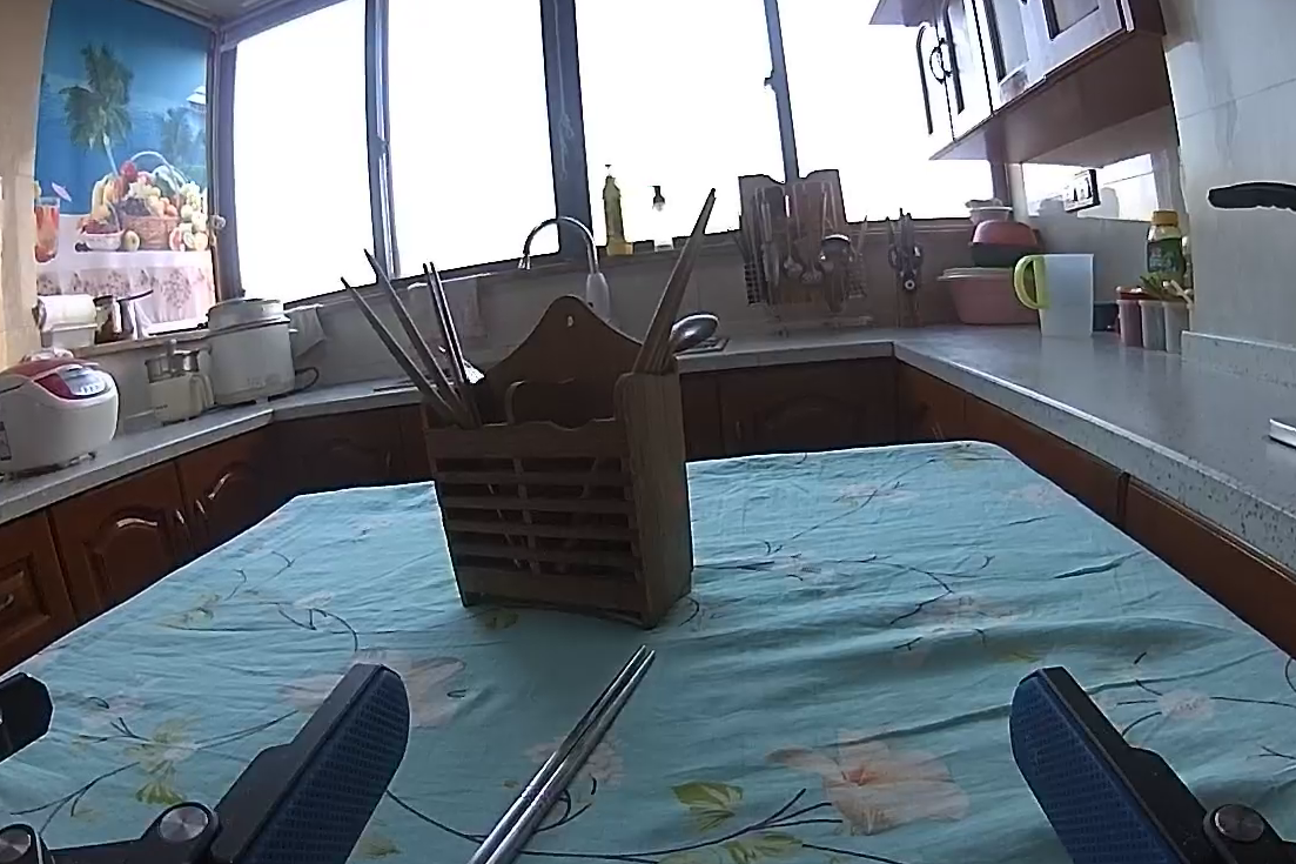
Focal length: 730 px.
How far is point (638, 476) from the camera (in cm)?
38.3
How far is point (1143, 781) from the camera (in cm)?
7.1
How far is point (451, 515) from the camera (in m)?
0.434
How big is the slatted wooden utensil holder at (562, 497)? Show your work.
True size ≈ 18.6 cm
Edges: (546, 313), (566, 608)
Size in pixels = √((566 − 546)² + (608 − 313)²) = 296 px
